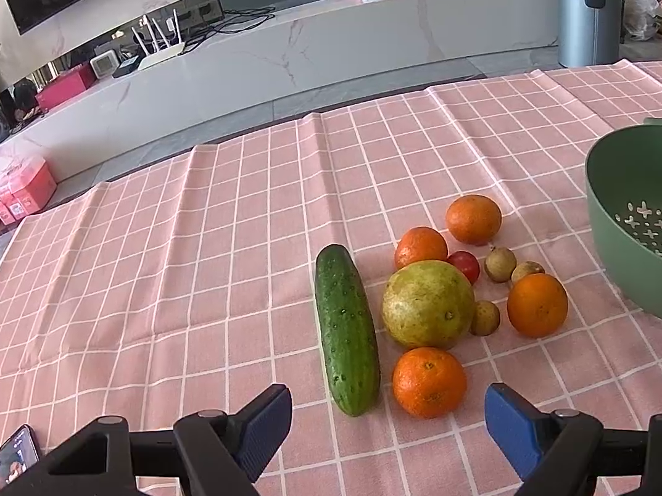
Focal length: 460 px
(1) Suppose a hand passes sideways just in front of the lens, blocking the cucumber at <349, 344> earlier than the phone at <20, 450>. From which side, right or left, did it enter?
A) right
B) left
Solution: A)
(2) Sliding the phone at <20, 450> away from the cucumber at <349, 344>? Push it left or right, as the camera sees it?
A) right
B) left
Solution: B)
